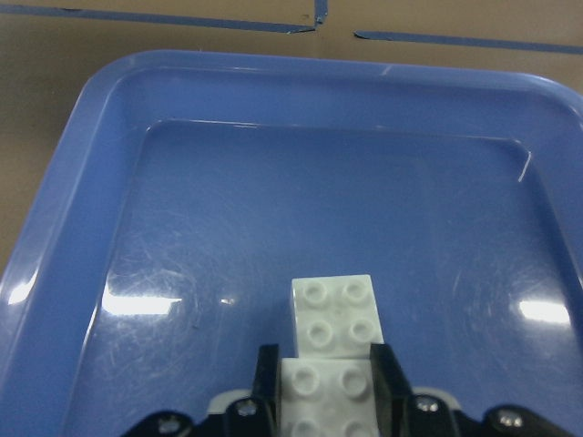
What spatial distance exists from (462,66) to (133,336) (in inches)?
10.29

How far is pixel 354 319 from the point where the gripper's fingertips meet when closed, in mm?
23

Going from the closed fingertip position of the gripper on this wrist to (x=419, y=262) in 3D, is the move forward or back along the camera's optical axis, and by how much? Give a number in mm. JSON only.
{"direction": "forward", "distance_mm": 38}

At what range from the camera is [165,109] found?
0.764 ft

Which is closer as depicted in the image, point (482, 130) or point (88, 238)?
point (88, 238)

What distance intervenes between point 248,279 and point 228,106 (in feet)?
0.333

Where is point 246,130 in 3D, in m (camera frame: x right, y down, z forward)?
(-0.029, -0.048, 0.238)

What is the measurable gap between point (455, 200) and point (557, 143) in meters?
0.067

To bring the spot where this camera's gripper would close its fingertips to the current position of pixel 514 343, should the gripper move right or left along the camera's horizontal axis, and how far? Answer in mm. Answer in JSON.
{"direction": "right", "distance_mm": 81}

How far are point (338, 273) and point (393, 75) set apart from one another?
0.112 metres

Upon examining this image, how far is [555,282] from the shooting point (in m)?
0.196

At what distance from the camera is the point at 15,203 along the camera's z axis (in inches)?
8.06

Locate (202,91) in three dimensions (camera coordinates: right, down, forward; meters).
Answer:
(-0.051, -0.067, 0.228)

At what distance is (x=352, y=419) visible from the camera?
5.23 inches

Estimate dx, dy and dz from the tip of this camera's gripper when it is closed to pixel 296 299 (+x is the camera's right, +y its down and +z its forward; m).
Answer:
(-0.011, -0.027, 0.005)

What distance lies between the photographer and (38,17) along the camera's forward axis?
0.954ft

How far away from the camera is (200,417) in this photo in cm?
10.4

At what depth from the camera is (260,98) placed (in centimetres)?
23.0

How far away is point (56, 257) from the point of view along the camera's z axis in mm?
159

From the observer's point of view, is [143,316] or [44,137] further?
[44,137]

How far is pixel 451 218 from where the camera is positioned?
8.37 inches

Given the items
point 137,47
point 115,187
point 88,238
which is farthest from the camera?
point 137,47

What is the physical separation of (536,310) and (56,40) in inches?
12.73

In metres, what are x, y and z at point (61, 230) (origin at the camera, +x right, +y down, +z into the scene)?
(-0.092, 0.006, 0.163)

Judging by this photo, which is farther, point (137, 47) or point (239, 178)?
point (137, 47)

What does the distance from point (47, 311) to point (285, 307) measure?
0.091 metres

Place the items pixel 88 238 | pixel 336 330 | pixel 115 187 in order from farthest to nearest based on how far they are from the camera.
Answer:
pixel 115 187 → pixel 88 238 → pixel 336 330
